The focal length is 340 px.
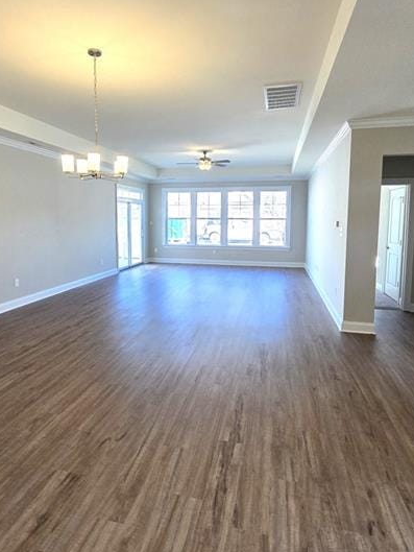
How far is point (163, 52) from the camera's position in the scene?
2787 millimetres

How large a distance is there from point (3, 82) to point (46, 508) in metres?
3.88

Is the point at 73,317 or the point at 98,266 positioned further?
the point at 98,266

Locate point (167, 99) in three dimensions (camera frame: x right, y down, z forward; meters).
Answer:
(-0.49, -2.16, 3.97)

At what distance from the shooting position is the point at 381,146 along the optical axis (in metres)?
4.21

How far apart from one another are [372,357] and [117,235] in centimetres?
655

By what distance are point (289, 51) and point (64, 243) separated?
17.6 feet

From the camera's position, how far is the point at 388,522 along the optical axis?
1823 millimetres

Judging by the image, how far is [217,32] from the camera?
2.47m

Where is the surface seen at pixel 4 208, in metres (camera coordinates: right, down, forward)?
(-3.14, -1.06, 5.08)

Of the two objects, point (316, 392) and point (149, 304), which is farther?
point (149, 304)

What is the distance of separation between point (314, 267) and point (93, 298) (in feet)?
16.1

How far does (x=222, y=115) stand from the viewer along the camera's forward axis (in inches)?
182

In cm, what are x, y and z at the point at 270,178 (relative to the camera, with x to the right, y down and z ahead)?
(180, -281, 961)

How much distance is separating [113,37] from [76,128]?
3219 mm

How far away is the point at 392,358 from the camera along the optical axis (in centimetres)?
384

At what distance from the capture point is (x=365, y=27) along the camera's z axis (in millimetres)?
1993

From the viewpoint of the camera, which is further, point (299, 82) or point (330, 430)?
point (299, 82)

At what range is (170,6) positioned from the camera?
7.05ft

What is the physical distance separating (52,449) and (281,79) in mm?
3777

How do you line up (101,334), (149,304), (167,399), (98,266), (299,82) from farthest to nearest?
(98,266)
(149,304)
(101,334)
(299,82)
(167,399)

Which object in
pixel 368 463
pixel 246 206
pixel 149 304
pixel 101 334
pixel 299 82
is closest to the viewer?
pixel 368 463

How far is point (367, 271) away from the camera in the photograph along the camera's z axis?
14.7ft
